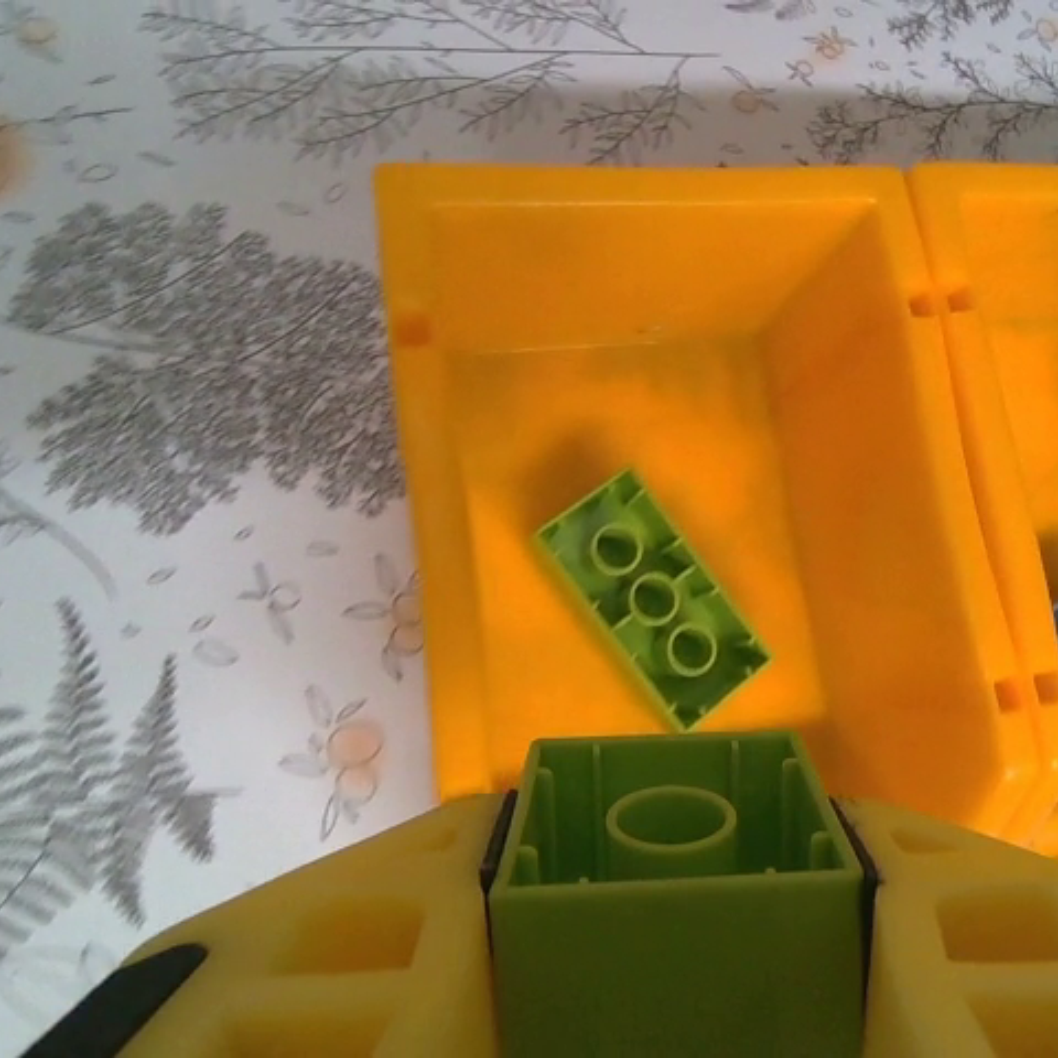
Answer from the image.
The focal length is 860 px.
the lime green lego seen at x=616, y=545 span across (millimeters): 30
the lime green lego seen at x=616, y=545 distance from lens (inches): 8.9
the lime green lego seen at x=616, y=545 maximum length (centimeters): 6.4
